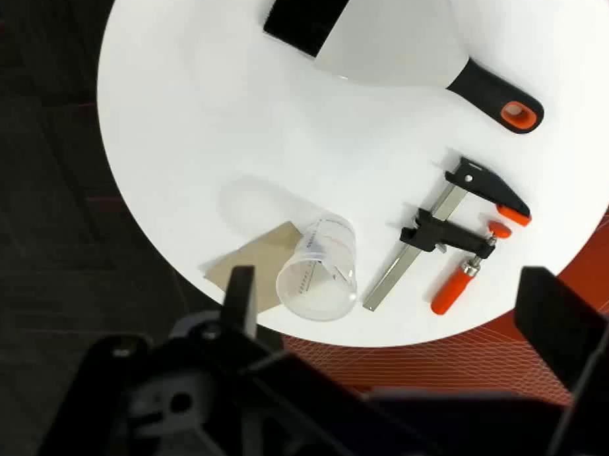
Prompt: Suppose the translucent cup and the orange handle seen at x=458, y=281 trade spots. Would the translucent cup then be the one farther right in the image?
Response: Yes.

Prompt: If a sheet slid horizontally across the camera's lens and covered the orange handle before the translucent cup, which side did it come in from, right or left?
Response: Right.

